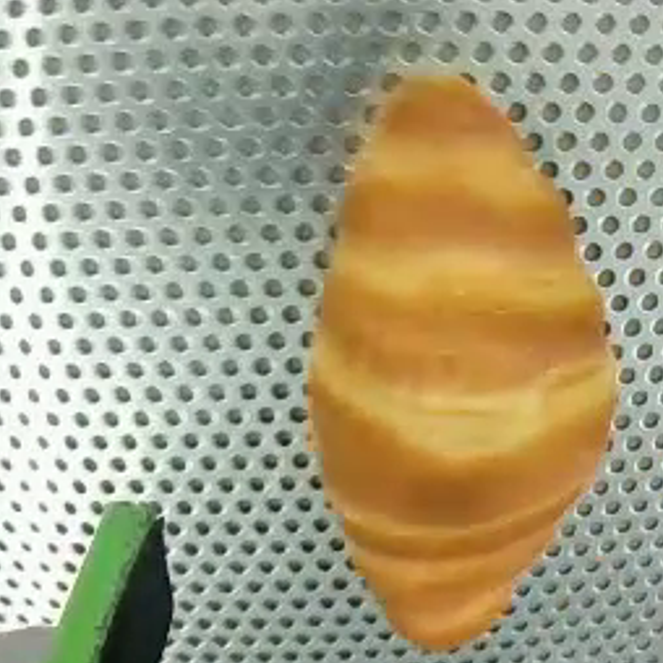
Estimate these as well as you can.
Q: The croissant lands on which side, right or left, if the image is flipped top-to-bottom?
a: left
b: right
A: b
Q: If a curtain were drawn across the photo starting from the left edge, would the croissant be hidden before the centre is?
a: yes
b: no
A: b
